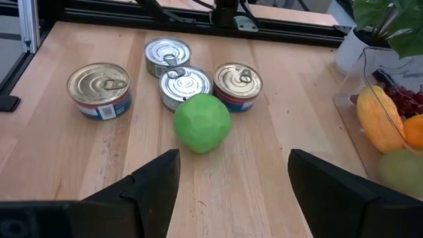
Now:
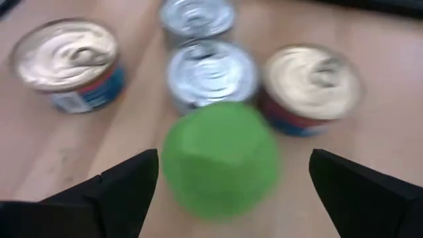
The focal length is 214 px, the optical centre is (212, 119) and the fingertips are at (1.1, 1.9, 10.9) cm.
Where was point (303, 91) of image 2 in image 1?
[236, 86]
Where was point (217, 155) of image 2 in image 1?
[203, 115]
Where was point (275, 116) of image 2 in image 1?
[225, 102]
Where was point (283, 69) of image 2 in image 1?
[223, 77]
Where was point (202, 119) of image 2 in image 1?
[193, 100]
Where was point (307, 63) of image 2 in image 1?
[234, 73]
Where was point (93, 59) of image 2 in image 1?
[116, 84]
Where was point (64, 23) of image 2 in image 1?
[91, 66]
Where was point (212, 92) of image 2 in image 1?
[189, 94]
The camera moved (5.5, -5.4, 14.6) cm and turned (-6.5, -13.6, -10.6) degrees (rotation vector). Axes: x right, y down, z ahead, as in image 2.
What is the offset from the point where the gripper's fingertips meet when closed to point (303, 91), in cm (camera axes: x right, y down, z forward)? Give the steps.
Match in image 1: (236, 86)
Lens distortion: small
Corrected for the turn = (236, 86) rotated by (6.5, 13.6, 10.6) degrees = (300, 68)
Disparity in y = 68 − 91 = -23 px
Pixels from centre = 68 − 119 = -51 px
Depth = (focal length × move down − pixels from centre × move ahead) ÷ disparity = (214 × (-5.4) − (-51) × 14.6) ÷ (-23) = (-1155.6 − (-744.6)) ÷ (-23) = -411 ÷ (-23) = 17.9 cm
Right of the camera = (x − centre x) × depth ÷ focal length = (303 − 212) × 17.9 ÷ 214 = 7.6 cm
Down from the camera = (y − centre y) × depth ÷ focal length = (91 − 119) × 17.9 ÷ 214 = -2.3 cm
Offset = (right, down, depth) − fingertips = (7.6, -2.3, 17.9) − (1.1, 1.9, 10.9) = (6.5, -4.2, 7.0) cm
Between the fingers? no
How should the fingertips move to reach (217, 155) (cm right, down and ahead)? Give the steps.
Match in image 1: (203, 115)
Lens distortion: small
Corrected for the turn = (203, 115) rotated by (6.5, 13.6, 10.6) degrees = (257, 93)
Disparity in y = 93 − 155 = -62 px
Pixels from centre = 93 − 119 = -26 px
Depth = (focal length × move down − pixels from centre × move ahead) ÷ disparity = (214 × (-5.4) − (-26) × 14.6) ÷ (-62) = (-1155.6 − (-379.6)) ÷ (-62) = -776 ÷ (-62) = 12.5 cm
Right of the camera = (x − centre x) × depth ÷ focal length = (217 − 212) × 12.5 ÷ 214 = 0.3 cm
Down from the camera = (y − centre y) × depth ÷ focal length = (155 − 119) × 12.5 ÷ 214 = 2.1 cm
Offset = (right, down, depth) − fingertips = (0.3, 2.1, 12.5) − (1.1, 1.9, 10.9) = (-0.8, 0.2, 1.6) cm
Between the fingers? maybe
